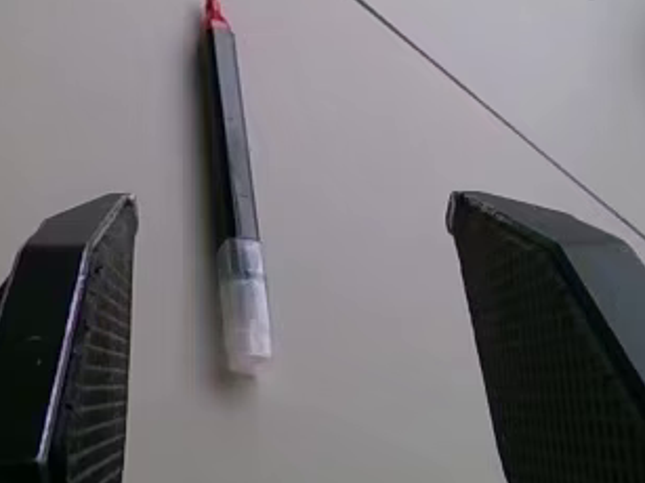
- lens-to-marker at 232,187 distance (centimetres): 21
- measured depth of the point at 26,427 (centimetres): 6
- the point at 114,391 distance from viewpoint (centimetres): 8
- the point at 150,114 z distance from camera (centimetres): 22
